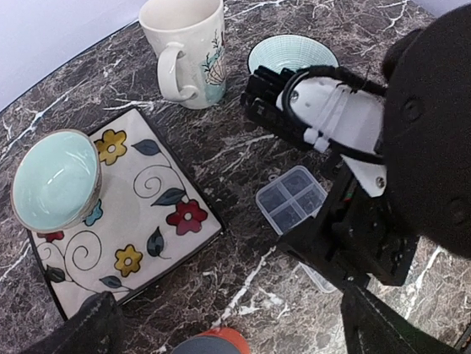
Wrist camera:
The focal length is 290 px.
1. Lateral alignment with the square flowered tray at [150, 220]: which direction should the gripper move?
Left.
2. which way does the square flowered tray at [150, 220] need to move to get to the bowl at [56, 184]? left or right?
Left.
